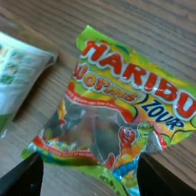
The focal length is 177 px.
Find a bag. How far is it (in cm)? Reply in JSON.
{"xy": [129, 115], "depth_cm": 15.5}
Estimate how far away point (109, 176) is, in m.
0.165
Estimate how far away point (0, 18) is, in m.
0.198
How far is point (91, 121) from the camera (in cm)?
16.4
